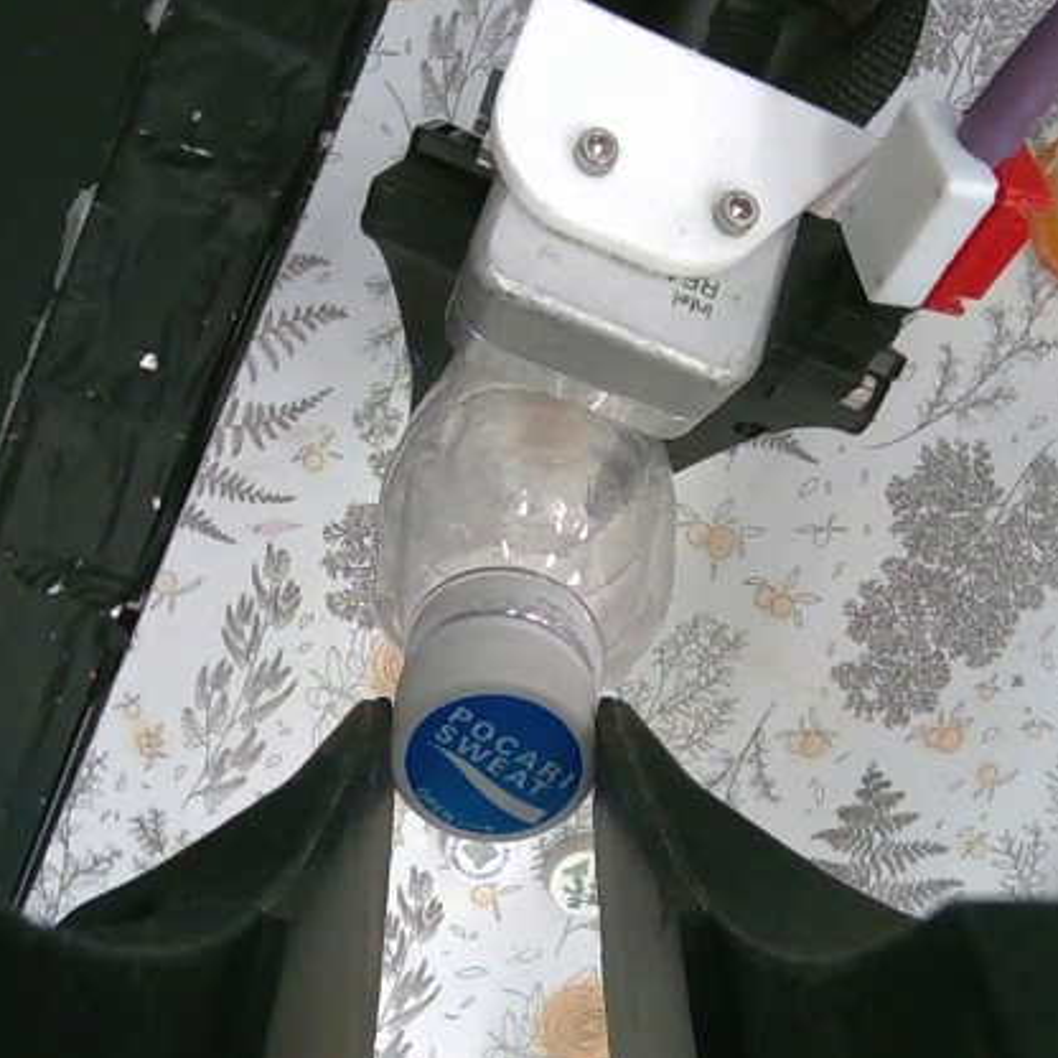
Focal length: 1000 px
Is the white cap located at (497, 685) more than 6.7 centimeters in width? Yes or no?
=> no
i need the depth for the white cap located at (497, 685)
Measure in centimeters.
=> The white cap located at (497, 685) sits 13.1 centimeters from the camera.
